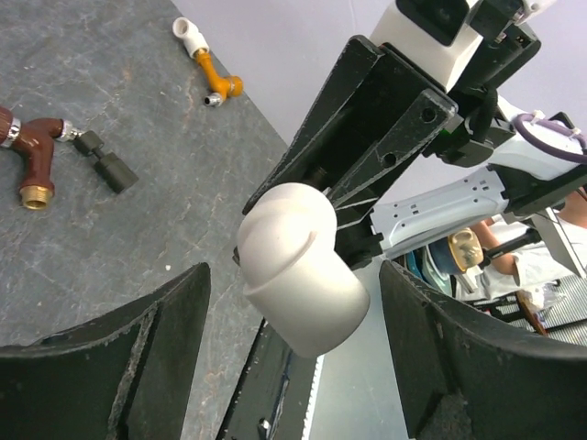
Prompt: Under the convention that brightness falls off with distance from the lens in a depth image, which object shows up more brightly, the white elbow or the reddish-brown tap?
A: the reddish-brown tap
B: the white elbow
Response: B

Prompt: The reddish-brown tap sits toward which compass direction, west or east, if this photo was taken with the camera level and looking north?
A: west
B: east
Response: A

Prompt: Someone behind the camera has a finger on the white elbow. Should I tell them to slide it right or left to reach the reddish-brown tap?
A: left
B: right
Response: A

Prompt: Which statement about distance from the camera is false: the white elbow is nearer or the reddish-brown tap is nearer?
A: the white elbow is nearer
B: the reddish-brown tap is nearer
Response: B

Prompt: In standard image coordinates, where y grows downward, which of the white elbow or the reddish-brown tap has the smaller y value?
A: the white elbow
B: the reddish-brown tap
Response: B

